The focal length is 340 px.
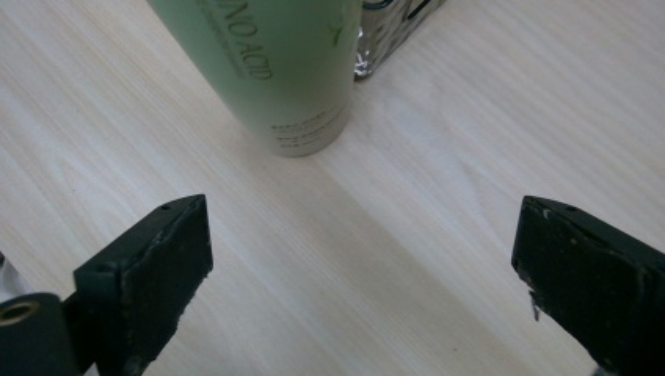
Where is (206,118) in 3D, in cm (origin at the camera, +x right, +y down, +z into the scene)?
(-8.9, -4.9, 24.0)

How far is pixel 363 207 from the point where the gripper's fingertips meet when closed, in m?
0.12

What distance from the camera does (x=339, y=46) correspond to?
129mm

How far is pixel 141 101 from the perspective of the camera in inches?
9.56

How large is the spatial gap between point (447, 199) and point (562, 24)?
16.2 centimetres

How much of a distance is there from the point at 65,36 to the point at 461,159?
30.3cm

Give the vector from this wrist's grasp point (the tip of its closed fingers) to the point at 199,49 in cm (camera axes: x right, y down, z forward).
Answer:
(-5.3, -5.3, 0.1)

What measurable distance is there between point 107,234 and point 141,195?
0.03 metres

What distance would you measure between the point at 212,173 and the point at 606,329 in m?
0.22

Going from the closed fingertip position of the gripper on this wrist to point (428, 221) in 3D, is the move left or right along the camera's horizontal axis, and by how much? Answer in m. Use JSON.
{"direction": "right", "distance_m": 0.056}

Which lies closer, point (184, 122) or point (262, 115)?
point (262, 115)

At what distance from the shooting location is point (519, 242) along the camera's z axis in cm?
9.0

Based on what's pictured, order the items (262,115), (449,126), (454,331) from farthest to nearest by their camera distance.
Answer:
(449,126)
(454,331)
(262,115)

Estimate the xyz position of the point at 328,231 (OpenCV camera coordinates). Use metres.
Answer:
(-0.002, 0.029, 0.226)

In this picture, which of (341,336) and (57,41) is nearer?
(341,336)

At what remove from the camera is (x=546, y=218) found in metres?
0.08

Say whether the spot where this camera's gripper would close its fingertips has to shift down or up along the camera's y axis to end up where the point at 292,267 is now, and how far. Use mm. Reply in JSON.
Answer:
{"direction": "down", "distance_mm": 45}

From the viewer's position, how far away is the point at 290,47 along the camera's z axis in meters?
0.11

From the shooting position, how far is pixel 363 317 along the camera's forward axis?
217mm

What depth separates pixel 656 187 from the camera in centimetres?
23.0

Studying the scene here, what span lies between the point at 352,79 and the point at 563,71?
174mm

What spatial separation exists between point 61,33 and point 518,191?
1.143 feet

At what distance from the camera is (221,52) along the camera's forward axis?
0.11 meters

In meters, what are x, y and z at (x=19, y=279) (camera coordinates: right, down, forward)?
(-0.239, 0.071, 0.260)

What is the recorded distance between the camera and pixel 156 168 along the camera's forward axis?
0.23 m

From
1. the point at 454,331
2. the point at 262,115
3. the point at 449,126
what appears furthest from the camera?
the point at 449,126

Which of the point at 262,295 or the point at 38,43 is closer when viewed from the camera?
the point at 262,295
